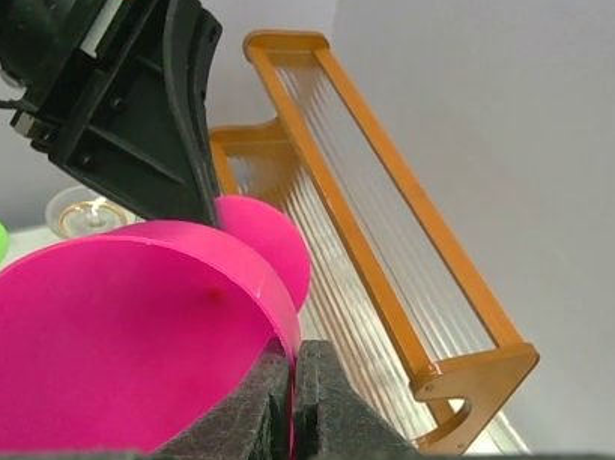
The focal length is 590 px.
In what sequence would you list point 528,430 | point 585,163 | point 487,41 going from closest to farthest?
point 585,163
point 487,41
point 528,430

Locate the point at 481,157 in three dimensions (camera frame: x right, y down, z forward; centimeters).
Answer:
(21.0, -8.7, 71.4)

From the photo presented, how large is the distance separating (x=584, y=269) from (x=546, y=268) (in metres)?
0.05

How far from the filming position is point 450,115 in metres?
0.75

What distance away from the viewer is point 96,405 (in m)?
0.14

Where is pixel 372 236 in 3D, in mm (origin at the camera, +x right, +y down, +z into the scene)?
(61, 7, 561)

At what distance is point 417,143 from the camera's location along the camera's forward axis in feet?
2.67

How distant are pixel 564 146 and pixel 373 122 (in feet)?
0.66

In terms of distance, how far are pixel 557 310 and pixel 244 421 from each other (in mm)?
639

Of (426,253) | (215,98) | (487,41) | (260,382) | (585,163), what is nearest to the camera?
(260,382)

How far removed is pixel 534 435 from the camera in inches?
28.34

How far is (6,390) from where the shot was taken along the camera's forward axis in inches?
5.17

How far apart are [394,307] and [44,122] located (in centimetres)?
28.5

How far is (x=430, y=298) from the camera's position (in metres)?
0.49

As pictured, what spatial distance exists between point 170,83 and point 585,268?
1.652 ft

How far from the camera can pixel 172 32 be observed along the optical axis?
0.27 meters

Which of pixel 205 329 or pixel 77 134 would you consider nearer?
pixel 205 329

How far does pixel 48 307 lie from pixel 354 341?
0.67 meters

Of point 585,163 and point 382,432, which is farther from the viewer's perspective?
point 585,163

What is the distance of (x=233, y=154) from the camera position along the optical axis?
81.8cm

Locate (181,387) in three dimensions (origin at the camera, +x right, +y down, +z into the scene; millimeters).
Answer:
(-31, 38, 142)

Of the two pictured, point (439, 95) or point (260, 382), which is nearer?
point (260, 382)

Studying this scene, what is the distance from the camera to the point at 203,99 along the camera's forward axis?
1.014 feet
